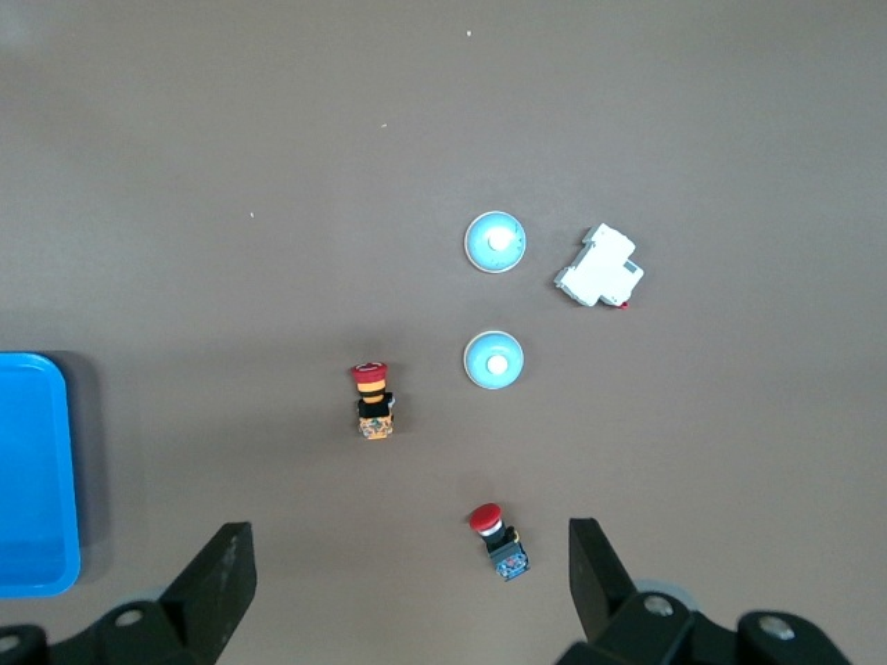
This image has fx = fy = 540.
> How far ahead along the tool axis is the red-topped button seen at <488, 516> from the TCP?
~16 in.
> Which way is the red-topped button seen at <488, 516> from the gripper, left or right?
Right.
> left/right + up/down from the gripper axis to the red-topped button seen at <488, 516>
2 in to the right, 7 in down.
